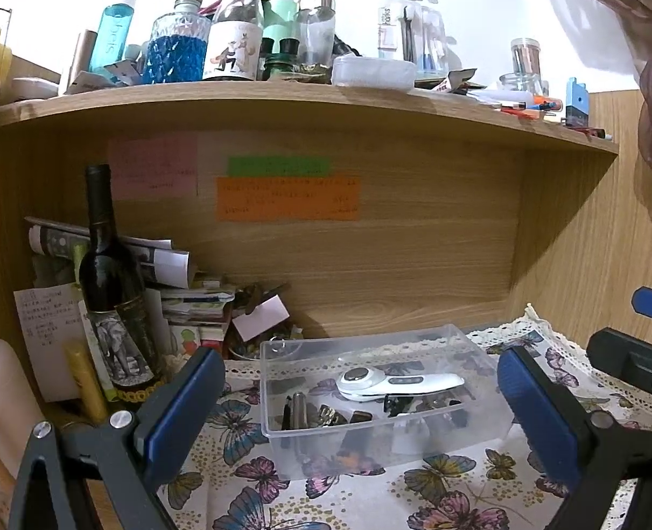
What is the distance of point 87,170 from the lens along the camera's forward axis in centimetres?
24.7

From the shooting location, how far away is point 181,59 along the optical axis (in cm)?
23.3

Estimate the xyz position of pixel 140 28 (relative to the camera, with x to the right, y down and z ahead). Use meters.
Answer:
(-0.306, -0.363, 0.359)

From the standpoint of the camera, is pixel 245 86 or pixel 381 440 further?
pixel 381 440

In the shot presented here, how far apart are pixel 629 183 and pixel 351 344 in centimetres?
44.7

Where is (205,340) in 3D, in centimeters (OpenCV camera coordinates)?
(-15.1, 9.4, 38.8)

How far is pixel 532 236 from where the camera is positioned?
1.681 feet

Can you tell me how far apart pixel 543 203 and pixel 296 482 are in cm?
55.6

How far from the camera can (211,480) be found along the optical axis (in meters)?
0.258

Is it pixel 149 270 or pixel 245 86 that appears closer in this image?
pixel 245 86

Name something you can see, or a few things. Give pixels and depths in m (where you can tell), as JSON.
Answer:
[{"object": "butterfly cloth", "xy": [339, 521], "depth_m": 0.222}, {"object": "clear bin", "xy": [372, 392]}]

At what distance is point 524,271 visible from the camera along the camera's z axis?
1.771ft

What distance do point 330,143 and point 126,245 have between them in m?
0.306

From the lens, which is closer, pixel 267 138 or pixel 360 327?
pixel 267 138

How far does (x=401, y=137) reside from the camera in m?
0.469

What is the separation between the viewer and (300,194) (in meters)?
0.469

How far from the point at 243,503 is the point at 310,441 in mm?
93

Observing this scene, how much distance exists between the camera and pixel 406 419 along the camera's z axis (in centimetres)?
26.1
